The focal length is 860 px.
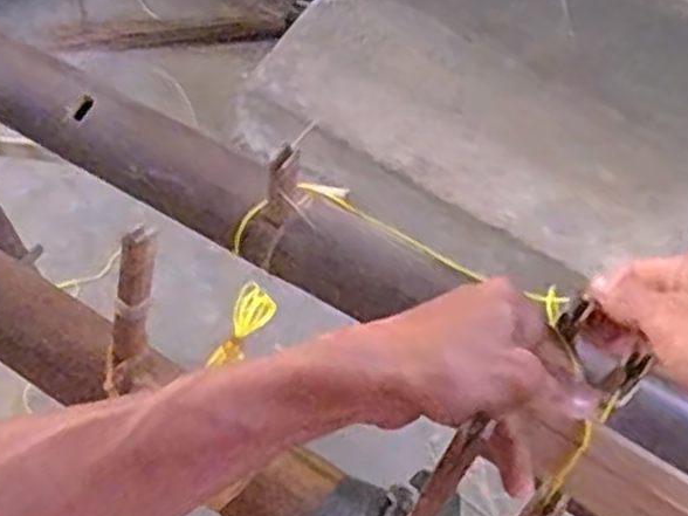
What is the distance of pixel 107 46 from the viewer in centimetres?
155.3

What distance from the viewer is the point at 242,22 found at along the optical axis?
5.210 feet

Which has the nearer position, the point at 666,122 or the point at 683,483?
the point at 683,483

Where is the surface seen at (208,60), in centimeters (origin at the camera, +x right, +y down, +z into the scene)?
(-25.4, -37.2, 159.3)

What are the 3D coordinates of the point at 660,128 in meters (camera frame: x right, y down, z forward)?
(0.455, -0.189, 1.273)

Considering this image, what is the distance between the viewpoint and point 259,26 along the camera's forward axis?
161.0cm

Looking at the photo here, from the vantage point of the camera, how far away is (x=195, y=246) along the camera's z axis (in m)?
1.503

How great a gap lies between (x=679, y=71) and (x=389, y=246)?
2.979 ft

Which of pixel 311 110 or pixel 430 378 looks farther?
pixel 311 110

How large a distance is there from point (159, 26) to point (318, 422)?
1361mm

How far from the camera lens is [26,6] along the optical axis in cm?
164.5

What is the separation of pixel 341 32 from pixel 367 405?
112.0 cm

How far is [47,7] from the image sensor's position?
65.57 inches

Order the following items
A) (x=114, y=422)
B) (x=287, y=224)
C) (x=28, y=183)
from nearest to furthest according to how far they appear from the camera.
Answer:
(x=114, y=422) < (x=287, y=224) < (x=28, y=183)

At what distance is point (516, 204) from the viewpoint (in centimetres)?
134.1

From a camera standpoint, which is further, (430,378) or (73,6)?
(73,6)

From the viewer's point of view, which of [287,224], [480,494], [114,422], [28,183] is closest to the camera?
[114,422]

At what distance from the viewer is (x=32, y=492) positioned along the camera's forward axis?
0.993ft

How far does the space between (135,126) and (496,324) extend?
25.1cm

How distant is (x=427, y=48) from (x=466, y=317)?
40.29 inches

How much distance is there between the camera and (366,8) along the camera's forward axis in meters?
1.368

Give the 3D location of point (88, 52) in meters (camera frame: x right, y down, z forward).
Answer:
(-0.471, -0.379, 1.545)

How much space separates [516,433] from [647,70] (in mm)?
970
